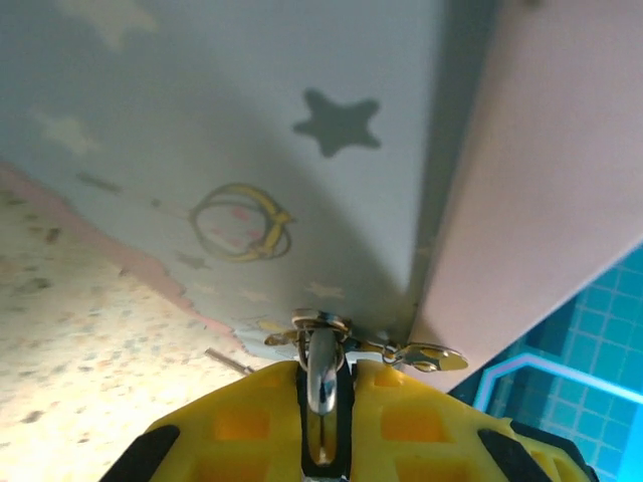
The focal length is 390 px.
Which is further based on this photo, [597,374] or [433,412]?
[597,374]

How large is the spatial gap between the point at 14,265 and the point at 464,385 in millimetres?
662

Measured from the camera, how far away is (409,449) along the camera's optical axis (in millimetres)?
57

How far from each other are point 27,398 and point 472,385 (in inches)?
25.47

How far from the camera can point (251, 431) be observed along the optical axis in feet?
0.225

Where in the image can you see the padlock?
[322,377]

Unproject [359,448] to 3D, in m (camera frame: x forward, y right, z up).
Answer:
(0.059, 0.006, -0.031)

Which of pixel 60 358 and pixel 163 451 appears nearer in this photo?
pixel 163 451

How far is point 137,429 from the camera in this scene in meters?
0.141

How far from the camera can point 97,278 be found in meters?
0.104

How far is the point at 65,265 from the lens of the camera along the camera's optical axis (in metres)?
0.094

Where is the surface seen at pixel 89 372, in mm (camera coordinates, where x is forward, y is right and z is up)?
(111, -67, -38)

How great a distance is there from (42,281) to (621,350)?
72.5cm

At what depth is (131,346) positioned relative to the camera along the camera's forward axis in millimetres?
125

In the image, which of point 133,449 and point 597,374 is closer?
point 133,449

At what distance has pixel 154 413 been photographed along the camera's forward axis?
148mm

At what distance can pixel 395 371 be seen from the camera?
84 mm

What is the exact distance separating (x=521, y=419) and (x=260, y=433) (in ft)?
2.208

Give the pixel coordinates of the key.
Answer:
[434, 355]
